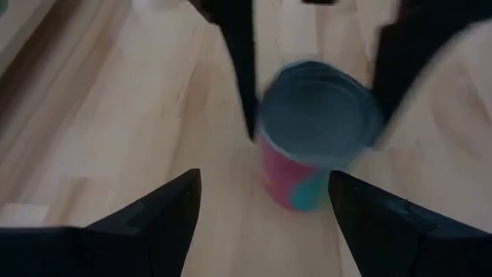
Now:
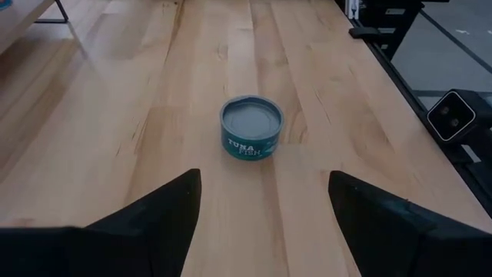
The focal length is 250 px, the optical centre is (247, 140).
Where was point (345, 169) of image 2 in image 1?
[421, 148]
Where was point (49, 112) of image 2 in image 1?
[98, 69]
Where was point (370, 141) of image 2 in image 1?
[460, 114]
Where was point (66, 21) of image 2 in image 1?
out of view
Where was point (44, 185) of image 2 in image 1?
[96, 144]
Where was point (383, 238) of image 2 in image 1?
on the gripper
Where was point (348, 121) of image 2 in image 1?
[431, 86]
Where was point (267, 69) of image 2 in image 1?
[329, 17]
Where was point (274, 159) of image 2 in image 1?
hidden
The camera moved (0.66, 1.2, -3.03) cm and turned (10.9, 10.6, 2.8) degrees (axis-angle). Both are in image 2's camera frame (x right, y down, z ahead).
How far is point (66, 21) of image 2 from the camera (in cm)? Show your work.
Match in image 1: out of view, so can't triangulate
Depth by eye ≈ 44.0 cm
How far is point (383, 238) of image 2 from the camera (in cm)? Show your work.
Match in image 1: it moves with the camera, so can't triangulate
Depth by eye ≈ 7.2 cm
